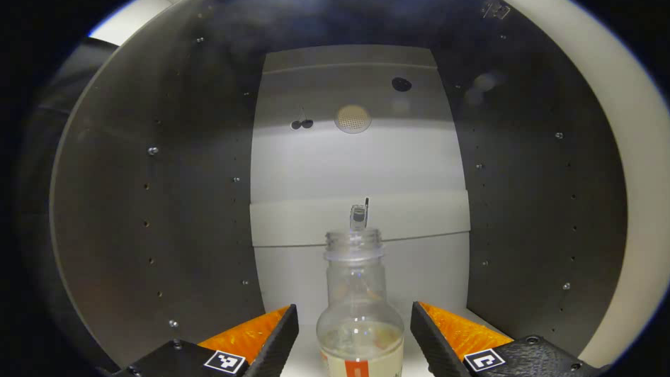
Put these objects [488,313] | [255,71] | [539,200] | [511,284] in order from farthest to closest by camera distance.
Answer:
1. [255,71]
2. [488,313]
3. [511,284]
4. [539,200]

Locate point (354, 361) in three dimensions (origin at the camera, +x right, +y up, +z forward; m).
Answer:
(0.008, -0.113, 0.094)

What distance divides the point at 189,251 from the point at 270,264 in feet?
0.514

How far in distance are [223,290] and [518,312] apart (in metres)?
0.344

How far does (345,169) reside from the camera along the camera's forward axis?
0.324 meters

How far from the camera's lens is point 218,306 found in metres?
0.190

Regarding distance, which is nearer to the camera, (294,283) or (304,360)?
(304,360)

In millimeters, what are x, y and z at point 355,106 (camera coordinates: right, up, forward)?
(31, 153, 345)

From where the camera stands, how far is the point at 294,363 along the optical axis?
190 mm

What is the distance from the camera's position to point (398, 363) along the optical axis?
0.328 feet

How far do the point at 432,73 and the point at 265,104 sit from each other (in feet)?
1.033

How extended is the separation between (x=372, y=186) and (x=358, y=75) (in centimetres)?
23.4

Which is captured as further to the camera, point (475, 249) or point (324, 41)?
point (324, 41)

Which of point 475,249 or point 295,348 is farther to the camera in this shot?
point 475,249

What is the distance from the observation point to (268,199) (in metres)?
0.324

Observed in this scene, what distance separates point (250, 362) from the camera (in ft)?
0.215

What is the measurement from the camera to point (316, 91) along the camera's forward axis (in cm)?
35.5

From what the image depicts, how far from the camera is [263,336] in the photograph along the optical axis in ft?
0.302

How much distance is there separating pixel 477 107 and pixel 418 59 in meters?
0.203

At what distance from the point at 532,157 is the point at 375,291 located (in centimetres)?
20.8

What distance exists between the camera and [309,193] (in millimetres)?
321

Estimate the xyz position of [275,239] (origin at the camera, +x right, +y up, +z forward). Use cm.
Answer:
(-8.8, -8.2, 31.2)

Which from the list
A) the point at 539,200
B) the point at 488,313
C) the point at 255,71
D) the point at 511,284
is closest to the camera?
the point at 539,200
